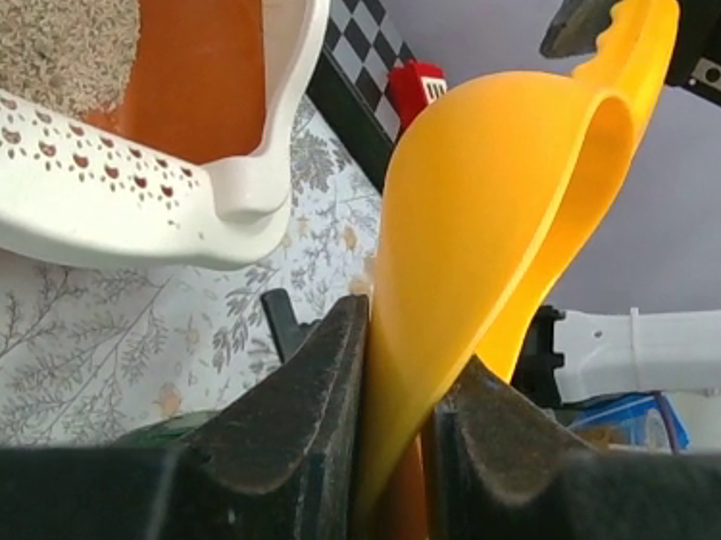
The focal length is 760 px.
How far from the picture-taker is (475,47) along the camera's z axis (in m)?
0.803

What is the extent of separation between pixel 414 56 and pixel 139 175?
54.5 centimetres

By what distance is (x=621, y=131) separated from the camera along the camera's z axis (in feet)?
0.569

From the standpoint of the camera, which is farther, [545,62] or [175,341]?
[545,62]

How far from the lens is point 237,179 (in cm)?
38.7

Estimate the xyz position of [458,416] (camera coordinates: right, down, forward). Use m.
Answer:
(0.011, 0.017, 0.088)

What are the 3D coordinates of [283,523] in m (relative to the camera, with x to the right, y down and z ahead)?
(-0.005, 0.017, 0.052)

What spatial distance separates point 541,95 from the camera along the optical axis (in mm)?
144

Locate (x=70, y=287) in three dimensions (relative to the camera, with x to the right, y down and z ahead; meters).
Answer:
(-0.164, 0.009, 0.436)

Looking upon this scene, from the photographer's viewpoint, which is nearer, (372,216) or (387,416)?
(387,416)

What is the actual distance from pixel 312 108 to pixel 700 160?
42.8 centimetres

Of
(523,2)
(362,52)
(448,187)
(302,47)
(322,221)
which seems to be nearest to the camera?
(448,187)

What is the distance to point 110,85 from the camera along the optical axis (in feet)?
1.576

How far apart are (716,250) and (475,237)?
32.74 inches

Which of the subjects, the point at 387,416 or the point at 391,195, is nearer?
the point at 387,416

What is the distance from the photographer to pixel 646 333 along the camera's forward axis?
619mm

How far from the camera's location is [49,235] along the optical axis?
0.301 m

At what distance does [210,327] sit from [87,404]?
108 millimetres

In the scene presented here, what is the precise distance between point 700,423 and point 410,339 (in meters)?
1.020

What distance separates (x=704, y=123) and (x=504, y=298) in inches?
29.71

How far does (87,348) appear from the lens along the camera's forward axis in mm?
437

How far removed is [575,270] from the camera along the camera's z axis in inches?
36.82

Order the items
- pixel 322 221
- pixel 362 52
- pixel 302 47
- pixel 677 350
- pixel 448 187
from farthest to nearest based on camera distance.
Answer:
pixel 362 52, pixel 322 221, pixel 677 350, pixel 302 47, pixel 448 187
